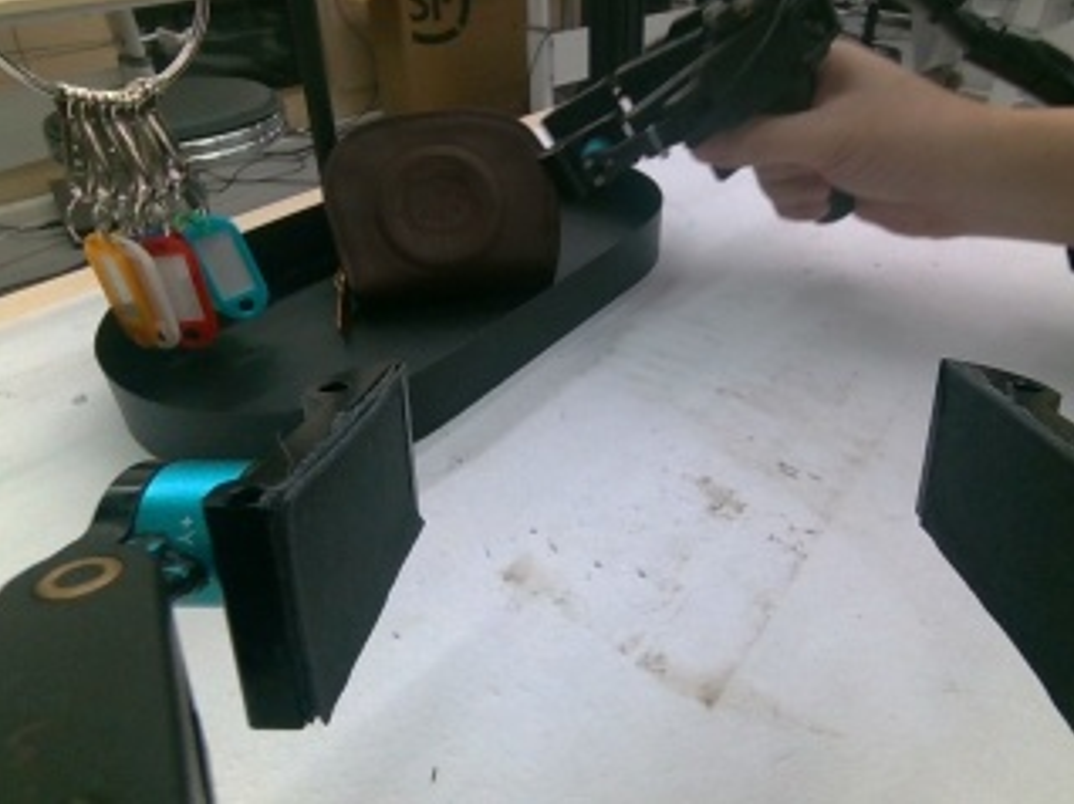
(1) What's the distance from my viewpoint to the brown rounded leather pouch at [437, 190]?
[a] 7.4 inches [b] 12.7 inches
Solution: b
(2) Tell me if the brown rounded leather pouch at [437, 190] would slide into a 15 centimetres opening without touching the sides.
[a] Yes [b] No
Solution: a
